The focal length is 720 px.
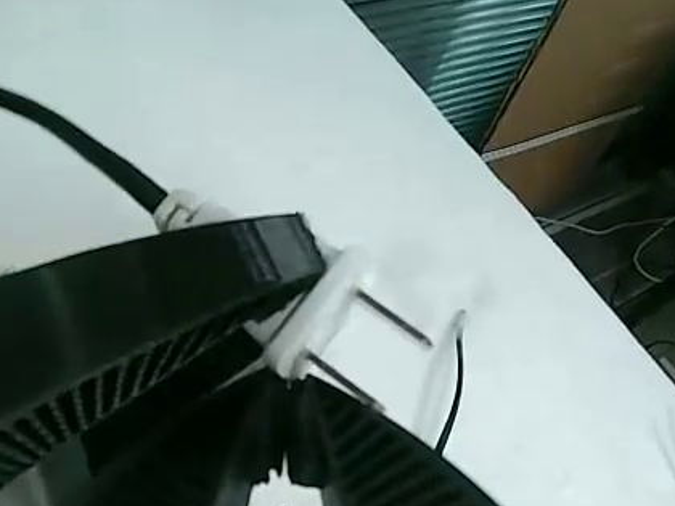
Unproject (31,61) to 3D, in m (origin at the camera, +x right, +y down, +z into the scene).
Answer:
(-0.237, -0.147, 0.571)

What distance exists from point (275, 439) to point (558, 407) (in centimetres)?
40.6

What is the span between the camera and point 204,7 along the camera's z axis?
0.676 m

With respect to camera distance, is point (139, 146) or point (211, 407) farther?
point (139, 146)

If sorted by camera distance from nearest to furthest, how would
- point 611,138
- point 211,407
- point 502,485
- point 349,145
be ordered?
point 211,407 → point 502,485 → point 349,145 → point 611,138

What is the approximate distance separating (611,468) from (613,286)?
1364 mm

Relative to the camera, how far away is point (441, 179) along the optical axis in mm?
610

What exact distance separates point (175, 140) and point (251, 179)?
0.065m

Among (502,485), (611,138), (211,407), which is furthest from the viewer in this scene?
(611,138)

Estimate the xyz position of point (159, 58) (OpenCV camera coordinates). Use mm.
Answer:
(-148, -161, 613)

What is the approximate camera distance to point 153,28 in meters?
0.637

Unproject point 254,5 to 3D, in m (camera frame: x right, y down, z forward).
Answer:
(-0.078, -0.232, 0.699)

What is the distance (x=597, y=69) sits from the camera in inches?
56.27

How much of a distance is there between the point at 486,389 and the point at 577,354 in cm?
8.8

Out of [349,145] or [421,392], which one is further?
[349,145]

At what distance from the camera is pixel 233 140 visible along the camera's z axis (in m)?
0.572

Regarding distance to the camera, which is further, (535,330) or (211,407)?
(535,330)

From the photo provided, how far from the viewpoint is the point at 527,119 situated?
1433 millimetres

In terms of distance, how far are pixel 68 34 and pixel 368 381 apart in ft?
1.244

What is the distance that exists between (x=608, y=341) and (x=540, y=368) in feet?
0.232

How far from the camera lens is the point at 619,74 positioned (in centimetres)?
149.2

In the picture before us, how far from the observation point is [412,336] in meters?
0.496

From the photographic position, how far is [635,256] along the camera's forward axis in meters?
1.817
